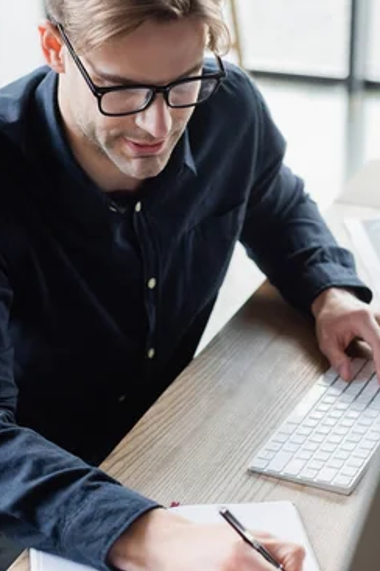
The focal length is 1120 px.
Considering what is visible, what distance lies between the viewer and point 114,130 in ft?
4.15

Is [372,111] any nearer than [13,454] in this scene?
No

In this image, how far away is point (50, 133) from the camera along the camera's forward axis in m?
1.35

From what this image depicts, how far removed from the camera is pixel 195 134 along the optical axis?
1.54 m

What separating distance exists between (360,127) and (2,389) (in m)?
3.36

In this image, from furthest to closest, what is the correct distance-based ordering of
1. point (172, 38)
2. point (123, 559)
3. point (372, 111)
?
point (372, 111) → point (172, 38) → point (123, 559)

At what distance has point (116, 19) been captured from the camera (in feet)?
3.91

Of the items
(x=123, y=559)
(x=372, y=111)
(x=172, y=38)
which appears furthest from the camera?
(x=372, y=111)

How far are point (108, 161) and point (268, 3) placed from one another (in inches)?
151

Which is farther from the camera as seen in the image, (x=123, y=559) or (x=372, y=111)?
(x=372, y=111)

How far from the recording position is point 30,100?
1380 mm

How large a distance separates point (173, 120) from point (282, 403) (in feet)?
1.18

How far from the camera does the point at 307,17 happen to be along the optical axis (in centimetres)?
500

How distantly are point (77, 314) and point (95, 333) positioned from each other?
4 centimetres

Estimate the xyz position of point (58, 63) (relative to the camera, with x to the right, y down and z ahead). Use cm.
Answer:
(-15, -26, 133)

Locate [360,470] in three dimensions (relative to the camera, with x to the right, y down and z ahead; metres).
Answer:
(0.18, 0.20, 1.21)

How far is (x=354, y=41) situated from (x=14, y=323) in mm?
3609

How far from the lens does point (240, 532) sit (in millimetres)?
1014

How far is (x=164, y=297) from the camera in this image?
1.51 m

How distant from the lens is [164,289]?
151cm

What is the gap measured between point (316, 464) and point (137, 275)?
1.21ft

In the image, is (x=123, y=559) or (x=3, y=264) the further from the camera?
(x=3, y=264)

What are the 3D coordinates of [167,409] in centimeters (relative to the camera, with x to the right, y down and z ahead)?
(-3, 15, 132)
